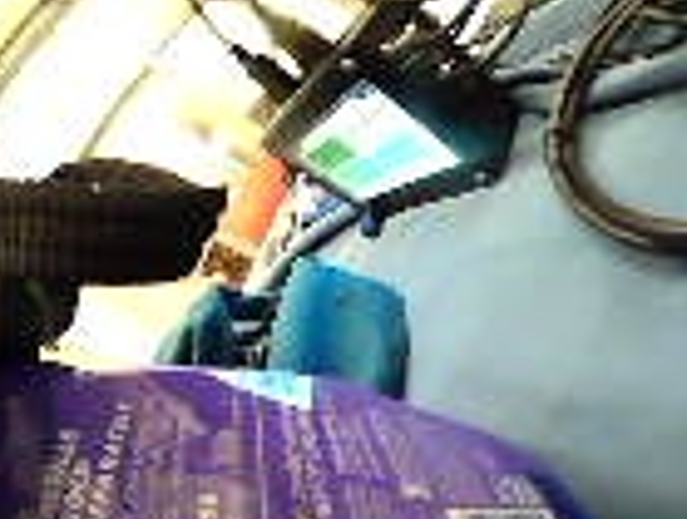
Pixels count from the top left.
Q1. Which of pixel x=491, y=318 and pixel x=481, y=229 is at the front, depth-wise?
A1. Pixel x=491, y=318.

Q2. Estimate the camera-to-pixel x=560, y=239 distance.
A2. 0.119 m.

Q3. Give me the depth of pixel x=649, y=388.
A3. 0.070 m.

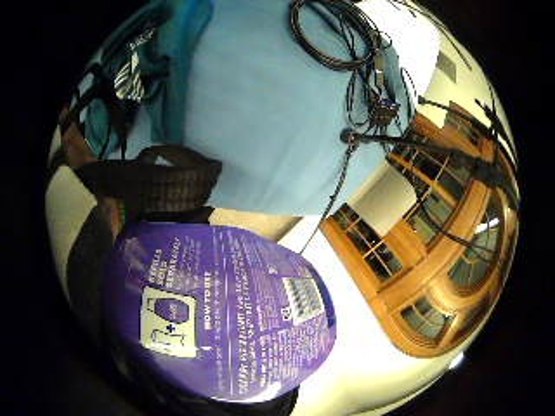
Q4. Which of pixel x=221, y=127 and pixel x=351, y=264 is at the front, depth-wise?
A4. Pixel x=221, y=127.

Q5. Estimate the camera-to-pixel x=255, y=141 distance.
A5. 0.195 m.

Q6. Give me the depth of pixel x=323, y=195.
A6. 0.351 m.

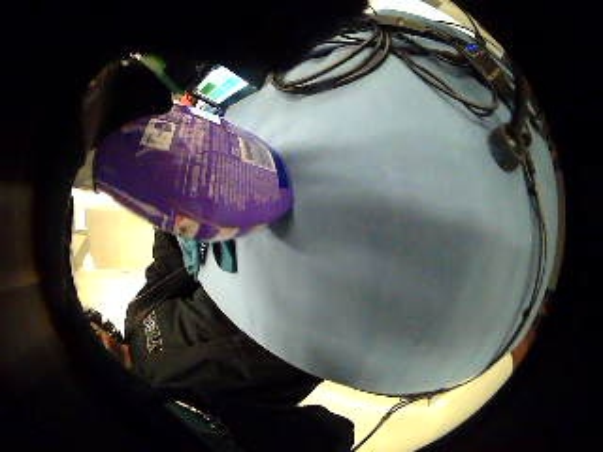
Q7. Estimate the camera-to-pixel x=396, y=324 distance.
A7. 0.080 m.

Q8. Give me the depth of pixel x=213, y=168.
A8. 0.068 m.

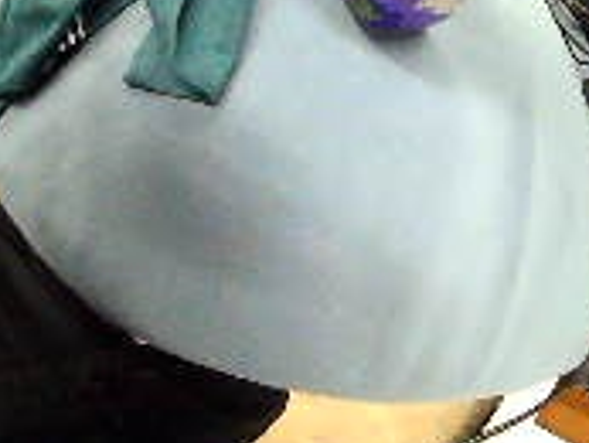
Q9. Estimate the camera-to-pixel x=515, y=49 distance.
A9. 0.110 m.

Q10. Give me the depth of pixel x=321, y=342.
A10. 0.119 m.

